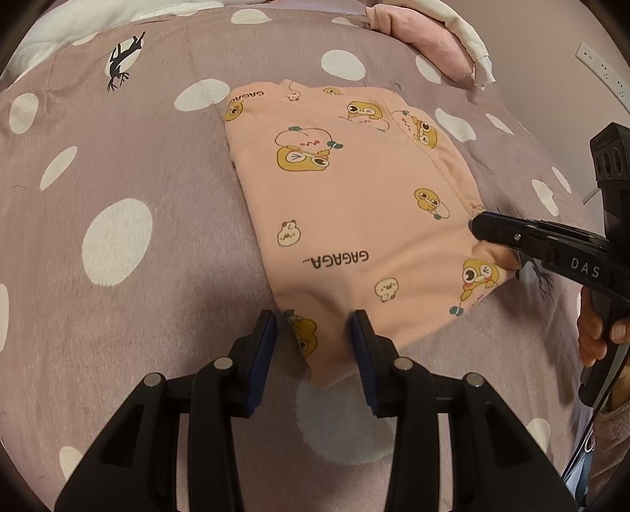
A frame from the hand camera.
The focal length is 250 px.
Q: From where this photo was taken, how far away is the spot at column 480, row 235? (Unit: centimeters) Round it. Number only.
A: 15
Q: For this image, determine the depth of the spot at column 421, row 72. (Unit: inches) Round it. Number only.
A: 12
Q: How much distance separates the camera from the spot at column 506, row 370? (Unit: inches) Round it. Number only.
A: 5
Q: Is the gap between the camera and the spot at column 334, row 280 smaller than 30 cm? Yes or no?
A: Yes.
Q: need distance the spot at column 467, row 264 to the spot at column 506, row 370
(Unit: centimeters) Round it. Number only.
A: 9
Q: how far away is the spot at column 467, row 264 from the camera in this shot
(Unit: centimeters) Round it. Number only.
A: 13
